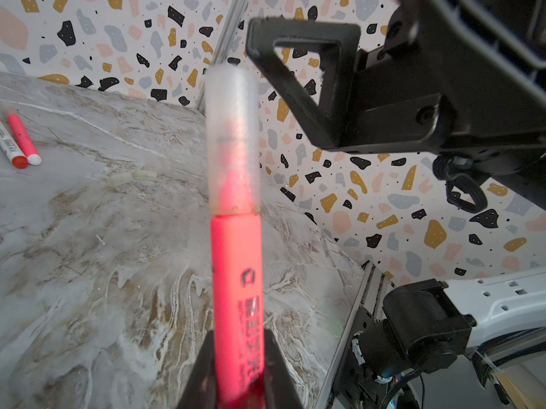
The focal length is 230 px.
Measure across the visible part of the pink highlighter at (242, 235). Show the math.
Real span: about 1.5 cm
Endpoints: (211, 236), (260, 235)
Span in the image = sqrt((260 - 211)^2 + (236 - 235)^2) = 49 px
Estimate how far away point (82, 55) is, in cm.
51.9
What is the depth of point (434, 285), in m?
0.304
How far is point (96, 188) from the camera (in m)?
0.341
